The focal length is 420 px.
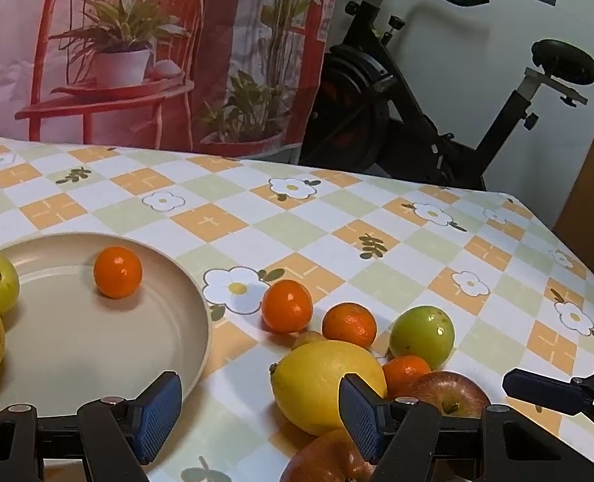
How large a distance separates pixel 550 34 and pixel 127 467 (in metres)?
1.599

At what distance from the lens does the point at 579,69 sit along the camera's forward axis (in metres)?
0.875

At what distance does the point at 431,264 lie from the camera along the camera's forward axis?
41.9 cm

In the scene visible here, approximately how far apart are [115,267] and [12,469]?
0.227 metres

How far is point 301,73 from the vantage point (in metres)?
1.288

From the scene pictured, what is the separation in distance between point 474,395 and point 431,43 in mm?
1556

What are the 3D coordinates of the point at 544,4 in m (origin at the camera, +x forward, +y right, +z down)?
(1.104, 0.866, -0.832)

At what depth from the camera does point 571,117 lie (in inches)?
47.11

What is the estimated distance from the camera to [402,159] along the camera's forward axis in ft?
4.583

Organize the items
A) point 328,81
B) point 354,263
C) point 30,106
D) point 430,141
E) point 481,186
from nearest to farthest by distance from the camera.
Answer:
point 354,263, point 30,106, point 430,141, point 481,186, point 328,81

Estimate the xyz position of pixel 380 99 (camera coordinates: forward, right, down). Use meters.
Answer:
(1.349, 0.283, -0.476)

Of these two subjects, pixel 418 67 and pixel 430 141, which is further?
pixel 418 67

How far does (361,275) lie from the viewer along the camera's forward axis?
379 millimetres

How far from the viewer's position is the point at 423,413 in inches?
3.75

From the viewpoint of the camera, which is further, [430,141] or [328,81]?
[328,81]

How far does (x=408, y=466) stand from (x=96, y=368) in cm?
21.8

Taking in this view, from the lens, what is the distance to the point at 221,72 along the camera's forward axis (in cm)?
106.1

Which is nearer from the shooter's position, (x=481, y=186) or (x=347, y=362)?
(x=347, y=362)

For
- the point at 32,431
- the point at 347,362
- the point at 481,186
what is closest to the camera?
the point at 32,431

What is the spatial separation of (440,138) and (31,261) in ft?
3.441

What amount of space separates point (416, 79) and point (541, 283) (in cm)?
129.9

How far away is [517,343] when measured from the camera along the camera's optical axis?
0.338 meters

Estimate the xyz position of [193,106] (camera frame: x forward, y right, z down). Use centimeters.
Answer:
(104.6, -26.3, -35.6)
